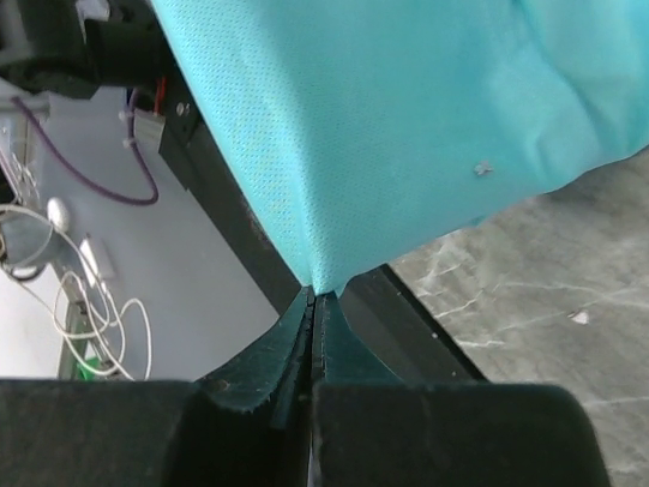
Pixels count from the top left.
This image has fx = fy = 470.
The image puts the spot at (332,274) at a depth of 13.9 cm.
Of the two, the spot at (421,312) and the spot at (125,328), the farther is the spot at (125,328).
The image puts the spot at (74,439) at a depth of 3.2 cm.
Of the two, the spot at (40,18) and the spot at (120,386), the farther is the spot at (40,18).
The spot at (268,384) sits 7.3 cm from the camera.
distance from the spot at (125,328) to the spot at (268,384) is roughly 65.7 cm
